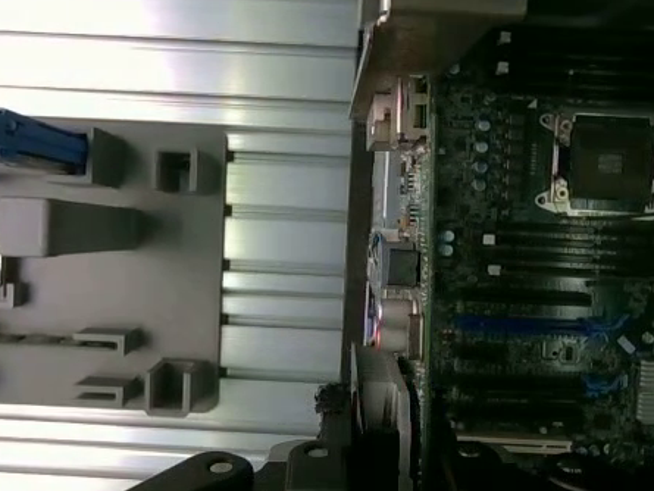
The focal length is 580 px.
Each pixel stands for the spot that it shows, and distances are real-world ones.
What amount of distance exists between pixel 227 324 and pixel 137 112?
16.9cm

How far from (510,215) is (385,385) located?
0.963 ft

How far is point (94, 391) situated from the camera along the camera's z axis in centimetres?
40.9

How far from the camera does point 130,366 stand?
0.427 meters

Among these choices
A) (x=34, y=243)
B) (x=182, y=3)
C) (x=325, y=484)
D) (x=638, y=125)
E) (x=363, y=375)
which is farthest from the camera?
(x=182, y=3)

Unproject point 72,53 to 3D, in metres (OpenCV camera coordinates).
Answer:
(-0.187, -0.141, 0.429)

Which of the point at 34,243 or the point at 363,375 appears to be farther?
the point at 34,243

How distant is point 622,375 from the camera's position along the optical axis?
0.398m

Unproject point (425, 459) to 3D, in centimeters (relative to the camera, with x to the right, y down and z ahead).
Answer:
(2.1, 4.5, 12.1)

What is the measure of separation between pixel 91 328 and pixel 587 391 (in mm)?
353

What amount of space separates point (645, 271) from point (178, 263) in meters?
0.332

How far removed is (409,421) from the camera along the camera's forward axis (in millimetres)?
125

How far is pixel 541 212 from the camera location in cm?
39.7

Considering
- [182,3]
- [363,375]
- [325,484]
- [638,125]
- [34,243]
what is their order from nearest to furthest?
[325,484], [363,375], [34,243], [638,125], [182,3]

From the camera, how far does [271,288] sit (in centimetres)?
42.7

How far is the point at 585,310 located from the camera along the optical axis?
39.8 centimetres

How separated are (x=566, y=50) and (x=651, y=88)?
0.214 ft

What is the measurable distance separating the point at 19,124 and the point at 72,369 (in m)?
0.197

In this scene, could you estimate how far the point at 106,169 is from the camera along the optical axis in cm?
40.3

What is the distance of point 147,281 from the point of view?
42.6 centimetres

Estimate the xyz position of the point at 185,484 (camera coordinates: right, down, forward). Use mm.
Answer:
(-23, 40, 96)

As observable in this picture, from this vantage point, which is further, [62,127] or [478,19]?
[62,127]

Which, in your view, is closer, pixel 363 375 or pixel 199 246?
pixel 363 375
